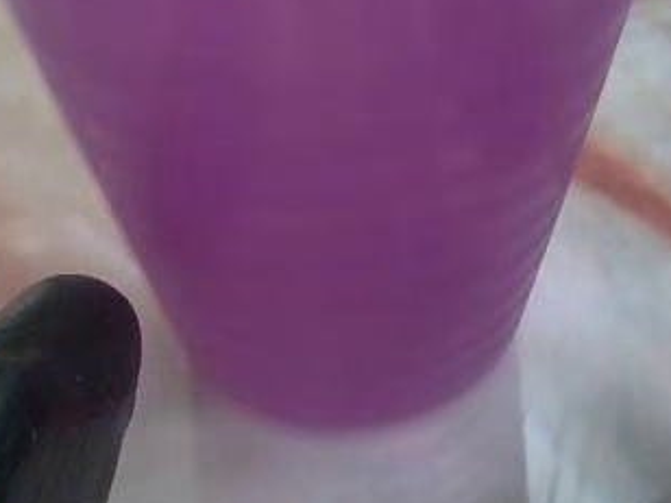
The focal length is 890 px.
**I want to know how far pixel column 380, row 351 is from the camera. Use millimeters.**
The depth is 106 mm.

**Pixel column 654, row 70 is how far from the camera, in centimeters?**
I'd estimate 18.4 cm.

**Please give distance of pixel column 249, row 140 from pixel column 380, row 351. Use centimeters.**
Best guess: 3.9 cm.

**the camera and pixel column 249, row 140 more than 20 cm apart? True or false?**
false

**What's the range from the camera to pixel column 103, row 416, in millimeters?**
Roughly 87 mm.

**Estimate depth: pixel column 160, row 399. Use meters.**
It's roughly 0.128 m from the lens.

